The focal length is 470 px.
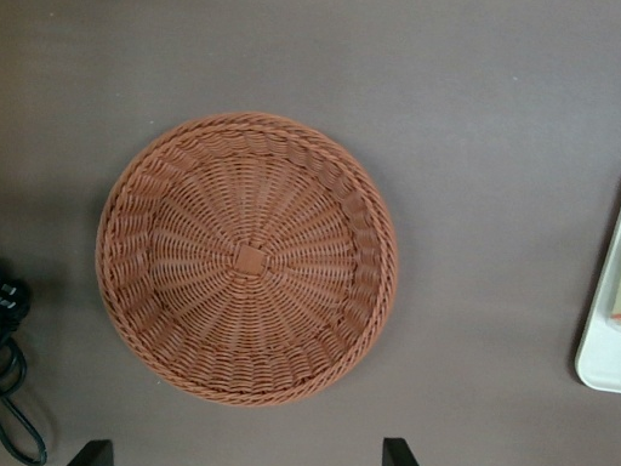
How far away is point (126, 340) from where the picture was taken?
1.548 feet

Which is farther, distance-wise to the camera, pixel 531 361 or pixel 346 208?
pixel 531 361

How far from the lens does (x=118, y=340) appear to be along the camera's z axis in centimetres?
52.7

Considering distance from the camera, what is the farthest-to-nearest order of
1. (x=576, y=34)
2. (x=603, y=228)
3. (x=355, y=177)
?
1. (x=603, y=228)
2. (x=576, y=34)
3. (x=355, y=177)

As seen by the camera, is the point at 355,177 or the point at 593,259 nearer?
the point at 355,177

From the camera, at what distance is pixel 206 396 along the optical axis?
18.80 inches

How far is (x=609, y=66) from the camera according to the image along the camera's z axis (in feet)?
1.57

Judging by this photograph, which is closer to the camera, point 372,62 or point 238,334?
point 372,62

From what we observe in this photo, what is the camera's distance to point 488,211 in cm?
50.3

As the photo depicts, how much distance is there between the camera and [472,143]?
491 millimetres

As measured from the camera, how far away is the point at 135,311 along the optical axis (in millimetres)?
481

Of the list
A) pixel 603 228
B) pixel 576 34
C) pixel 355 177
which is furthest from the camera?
pixel 603 228

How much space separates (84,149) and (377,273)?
0.33 m

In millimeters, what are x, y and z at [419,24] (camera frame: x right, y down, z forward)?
(107, -205, 473)

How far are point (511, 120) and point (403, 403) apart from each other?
33.4 centimetres

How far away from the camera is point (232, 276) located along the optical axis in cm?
50.2

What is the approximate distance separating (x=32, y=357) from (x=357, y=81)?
47.3 cm

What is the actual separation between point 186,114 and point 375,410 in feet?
1.28

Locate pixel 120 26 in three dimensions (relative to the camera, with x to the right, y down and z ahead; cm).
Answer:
(-18.8, -20.5, 47.5)

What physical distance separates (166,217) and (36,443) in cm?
32.3

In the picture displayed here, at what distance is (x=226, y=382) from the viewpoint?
491mm

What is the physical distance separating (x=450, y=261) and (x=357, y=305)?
0.381 feet

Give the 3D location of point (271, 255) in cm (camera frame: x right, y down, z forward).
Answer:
(-4.2, 2.4, 49.9)
